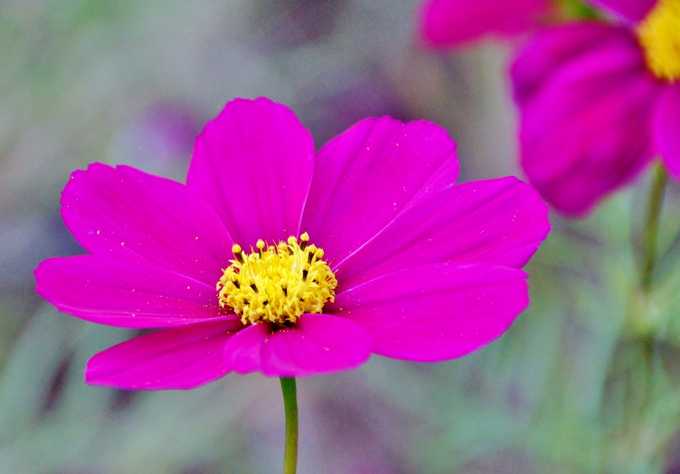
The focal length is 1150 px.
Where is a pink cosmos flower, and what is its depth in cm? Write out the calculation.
Location: (284, 281)
Edges: (35, 273), (545, 232)
Apparent size = sqrt((545 - 35)^2 + (273 - 232)^2) = 512 px
Actual size: about 7.0 cm
Distance = focal length * actual size / apparent size = 1150 * 7.0 / 512 = 15.7 cm
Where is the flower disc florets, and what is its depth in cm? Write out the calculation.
Location: (277, 282)
Edges: (220, 290), (333, 273)
Apparent size = sqrt((333 - 220)^2 + (290 - 273)^2) = 114 px
Actual size: about 1.6 cm
Distance = focal length * actual size / apparent size = 1150 * 1.6 / 114 = 16.1 cm
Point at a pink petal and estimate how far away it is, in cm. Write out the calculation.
Location: (456, 232)
Edges: (340, 264), (546, 205)
Apparent size = sqrt((546 - 340)^2 + (264 - 205)^2) = 214 px
Actual size: about 2.9 cm
Distance = focal length * actual size / apparent size = 1150 * 2.9 / 214 = 15.6 cm
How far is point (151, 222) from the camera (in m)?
0.161
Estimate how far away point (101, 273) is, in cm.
15.0
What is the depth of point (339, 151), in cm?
16.9
